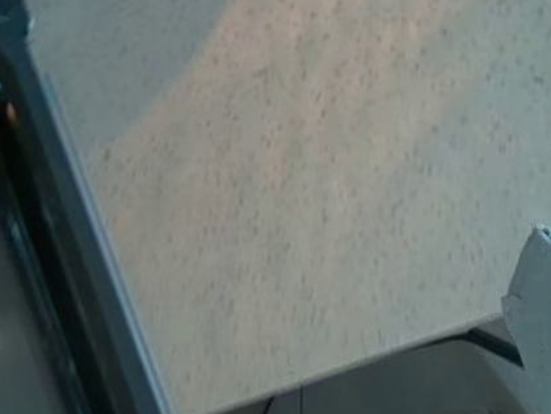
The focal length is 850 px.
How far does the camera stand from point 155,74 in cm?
45.6

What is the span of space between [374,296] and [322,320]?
1.15 inches

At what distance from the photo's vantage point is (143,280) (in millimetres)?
463

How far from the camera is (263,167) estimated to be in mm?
434

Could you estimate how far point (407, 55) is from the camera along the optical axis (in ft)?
1.329

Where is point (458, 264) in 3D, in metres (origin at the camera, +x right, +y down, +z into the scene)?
(0.081, 0.027, 0.400)

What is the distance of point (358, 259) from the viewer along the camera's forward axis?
1.368ft

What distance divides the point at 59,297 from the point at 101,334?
0.098ft

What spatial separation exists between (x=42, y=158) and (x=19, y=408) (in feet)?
0.453

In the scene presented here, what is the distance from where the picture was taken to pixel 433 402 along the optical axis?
3.487 feet

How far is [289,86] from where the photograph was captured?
42.7 centimetres

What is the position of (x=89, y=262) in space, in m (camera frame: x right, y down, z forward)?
(-0.102, 0.030, 0.453)

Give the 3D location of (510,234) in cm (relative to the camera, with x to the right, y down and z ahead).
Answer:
(10.1, 1.3, 39.1)

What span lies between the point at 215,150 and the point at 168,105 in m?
0.037

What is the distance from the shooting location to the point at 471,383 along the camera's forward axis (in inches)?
41.12

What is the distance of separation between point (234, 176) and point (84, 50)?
0.116 m

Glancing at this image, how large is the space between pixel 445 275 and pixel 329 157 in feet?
0.255

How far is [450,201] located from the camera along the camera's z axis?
1.309ft
